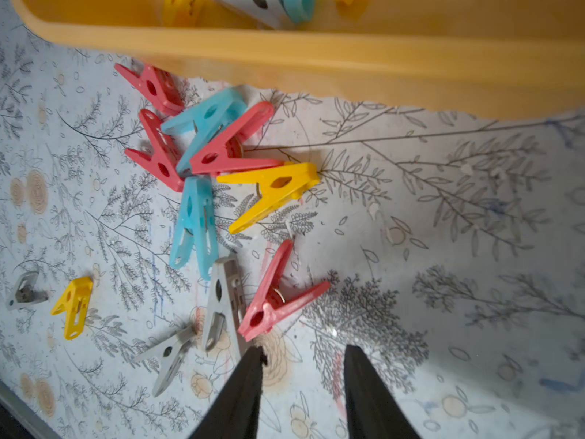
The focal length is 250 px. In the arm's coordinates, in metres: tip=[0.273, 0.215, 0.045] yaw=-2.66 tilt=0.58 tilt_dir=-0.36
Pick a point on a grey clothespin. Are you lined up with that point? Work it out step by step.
Grey clothespin: pixel (171, 351)
Where the gripper would land: (330, 322)
Offset right in the picture ≈ -0.110 m
Offset up in the picture ≈ -0.037 m
Picture right, in the arm's axes = (cos(yaw), sin(yaw)) = (cos(-2.66), sin(-2.66)) = (-0.886, -0.463)
Picture up, in the arm's axes = (-sin(yaw), cos(yaw)) = (0.463, -0.886)
Move = offset right * picture right + offset up * picture up = -0.110 * (-0.886, -0.463) + (-0.037) * (0.463, -0.886) = (0.080, 0.084) m
Target = tip + move = (0.273, 0.215) + (0.080, 0.084) = (0.353, 0.299) m
Distance to move = sqrt(0.080^2 + 0.084^2) = 0.116 m
Lined up (within 0.02 m)? 0.116 >= 0.02, so no
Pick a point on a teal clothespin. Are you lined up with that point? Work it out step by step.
Teal clothespin: pixel (195, 227)
Where the gripper would land: (330, 322)
Offset right in the picture ≈ -0.078 m
Offset up in the picture ≈ 0.043 m
Picture right, in the arm's axes = (cos(yaw), sin(yaw)) = (cos(-2.66), sin(-2.66)) = (-0.886, -0.463)
Picture up, in the arm's axes = (-sin(yaw), cos(yaw)) = (0.463, -0.886)
Move = offset right * picture right + offset up * picture up = -0.078 * (-0.886, -0.463) + 0.043 * (0.463, -0.886) = (0.089, -0.002) m
Target = tip + move = (0.273, 0.215) + (0.089, -0.002) = (0.362, 0.213) m
Distance to move = sqrt(0.089^2 + (-0.002)^2) = 0.089 m
Lined up (within 0.02 m)? 0.089 >= 0.02, so no
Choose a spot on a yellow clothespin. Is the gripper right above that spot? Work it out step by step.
Yellow clothespin: pixel (73, 302)
Where the gripper would land: (330, 322)
Offset right in the picture ≈ -0.216 m
Offset up in the picture ≈ -0.020 m (measured in the arm's xy plane; from this camera angle, the point appears above the landing spot)
Picture right, in the arm's axes = (cos(yaw), sin(yaw)) = (cos(-2.66), sin(-2.66)) = (-0.886, -0.463)
Picture up, in the arm's axes = (-sin(yaw), cos(yaw)) = (0.463, -0.886)
Move = offset right * picture right + offset up * picture up = -0.216 * (-0.886, -0.463) + (-0.020) * (0.463, -0.886) = (0.182, 0.118) m
Target = tip + move = (0.273, 0.215) + (0.182, 0.118) = (0.455, 0.333) m
Distance to move = sqrt(0.182^2 + 0.118^2) = 0.217 m
Lined up (within 0.02 m)? 0.217 >= 0.02, so no
